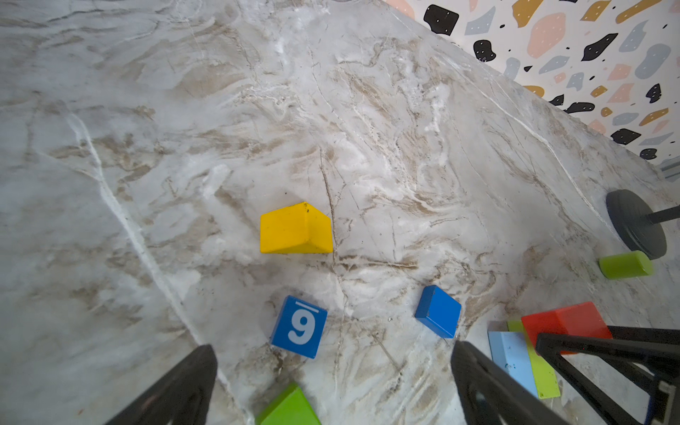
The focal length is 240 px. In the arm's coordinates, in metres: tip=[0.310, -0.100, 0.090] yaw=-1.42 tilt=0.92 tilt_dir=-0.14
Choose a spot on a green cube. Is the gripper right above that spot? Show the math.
Green cube: at (289, 411)
Going straight down, the gripper lands at: (296, 351)
Offset right in the picture ~ -0.002 m
Offset up in the picture ~ -0.029 m
Picture right, in the arm's axes = (cos(yaw), sin(yaw)) = (cos(-1.42), sin(-1.42)) = (0.150, -0.989)
Picture up, in the arm's axes = (-sin(yaw), cos(yaw)) = (0.989, 0.150)
Move = offset right * picture right + offset up * picture up = -0.002 * (0.150, -0.989) + (-0.029) * (0.989, 0.150) = (-0.029, -0.002) m
Goal = tip + move = (0.310, -0.100) + (-0.029, -0.002) = (0.281, -0.102) m
Distance to move = sqrt((-0.029)**2 + (-0.002)**2) = 0.029 m
Lined up (within 0.02 m)? 0.029 >= 0.02, so no
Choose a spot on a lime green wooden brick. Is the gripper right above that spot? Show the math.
Lime green wooden brick: at (544, 372)
Going straight down, the gripper lands at: (296, 351)
Offset right in the picture ~ 0.230 m
Offset up in the picture ~ -0.023 m
Picture right, in the arm's axes = (cos(yaw), sin(yaw)) = (cos(-1.42), sin(-1.42)) = (0.150, -0.989)
Picture up, in the arm's axes = (-sin(yaw), cos(yaw)) = (0.989, 0.150)
Move = offset right * picture right + offset up * picture up = 0.230 * (0.150, -0.989) + (-0.023) * (0.989, 0.150) = (0.012, -0.231) m
Goal = tip + move = (0.310, -0.100) + (0.012, -0.231) = (0.322, -0.331) m
Distance to move = sqrt(0.012**2 + (-0.231)**2) = 0.231 m
Lined up (within 0.02 m)? 0.231 >= 0.02, so no
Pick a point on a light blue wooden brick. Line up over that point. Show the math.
Light blue wooden brick: at (508, 343)
Going straight down, the gripper lands at: (296, 351)
Offset right in the picture ~ 0.193 m
Offset up in the picture ~ 0.001 m
Picture right, in the arm's axes = (cos(yaw), sin(yaw)) = (cos(-1.42), sin(-1.42)) = (0.150, -0.989)
Picture up, in the arm's axes = (-sin(yaw), cos(yaw)) = (0.989, 0.150)
Move = offset right * picture right + offset up * picture up = 0.193 * (0.150, -0.989) + 0.001 * (0.989, 0.150) = (0.030, -0.191) m
Goal = tip + move = (0.310, -0.100) + (0.030, -0.191) = (0.340, -0.291) m
Distance to move = sqrt(0.030**2 + (-0.191)**2) = 0.193 m
Lined up before the move (within 0.02 m)? 0.193 >= 0.02, so no
